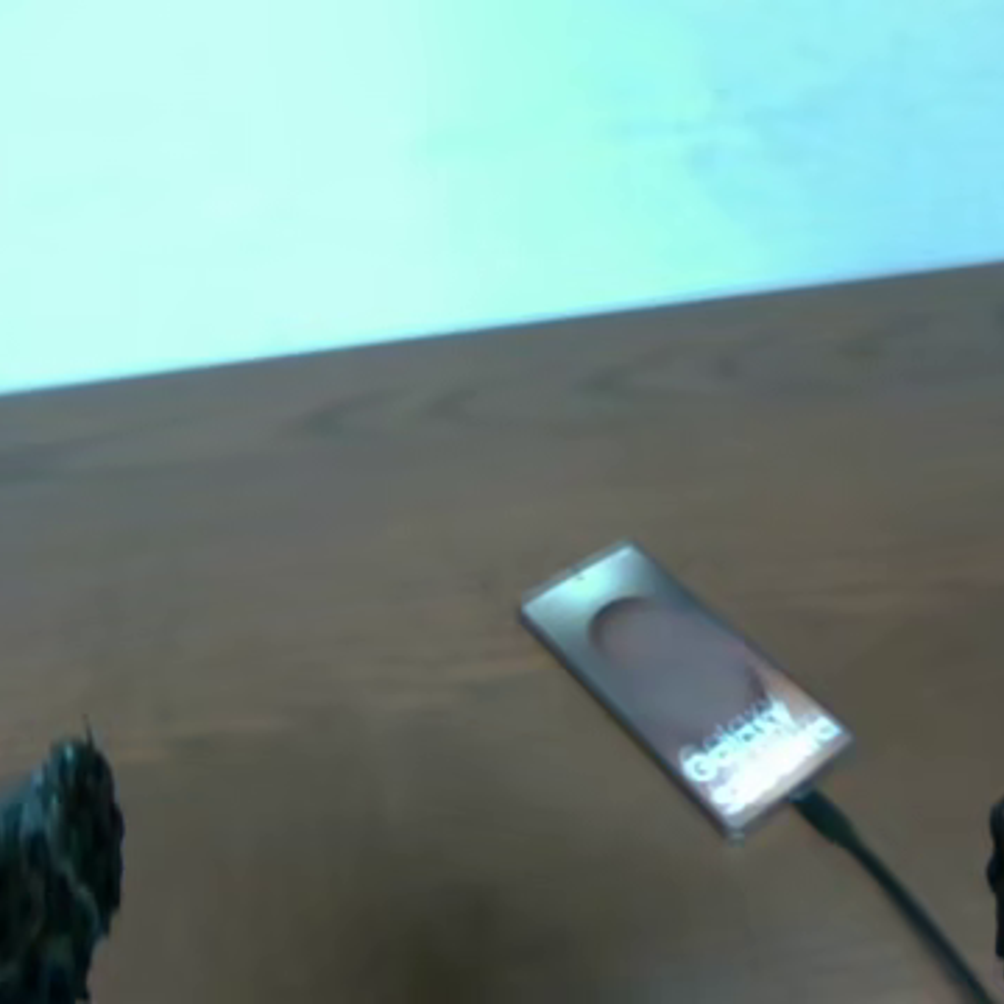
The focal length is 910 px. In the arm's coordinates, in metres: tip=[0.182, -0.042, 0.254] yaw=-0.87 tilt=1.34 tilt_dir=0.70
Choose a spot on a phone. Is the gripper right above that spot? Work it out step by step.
Phone: at (743, 737)
Where the gripper would land: below the picture
Offset right in the picture ≈ 0.070 m
Offset up in the picture ≈ 0.192 m
Picture right, in the arm's axes = (cos(yaw), sin(yaw)) = (cos(-0.87), sin(-0.87)) = (0.645, -0.764)
Picture up, in the arm's axes = (-sin(yaw), cos(yaw)) = (0.764, 0.645)
Move = offset right * picture right + offset up * picture up = 0.070 * (0.645, -0.764) + 0.192 * (0.764, 0.645) = (0.192, 0.070) m
Target = tip + move = (0.182, -0.042) + (0.192, 0.070) = (0.374, 0.028) m
Length of the move = sqrt(0.192^2 + 0.070^2) = 0.204 m
Lined up (within 0.02 m)? 0.204 >= 0.02, so no
